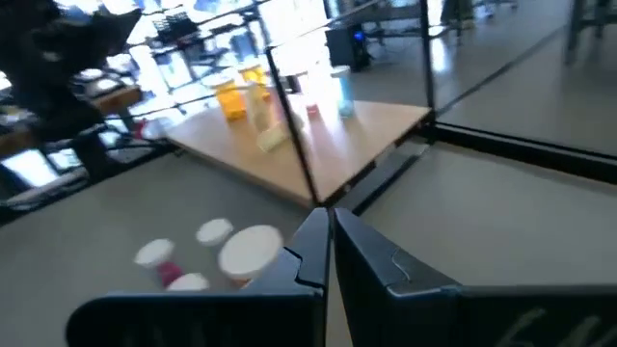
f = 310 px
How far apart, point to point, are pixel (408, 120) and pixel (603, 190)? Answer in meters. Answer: About 0.186 m
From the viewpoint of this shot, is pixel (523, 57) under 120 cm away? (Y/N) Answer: N
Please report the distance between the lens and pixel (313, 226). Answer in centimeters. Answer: About 8.9 cm
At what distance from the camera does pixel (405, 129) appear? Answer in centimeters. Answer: About 35.4 cm
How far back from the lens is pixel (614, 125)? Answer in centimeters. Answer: About 155.3 cm
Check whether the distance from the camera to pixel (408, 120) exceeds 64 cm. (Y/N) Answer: N
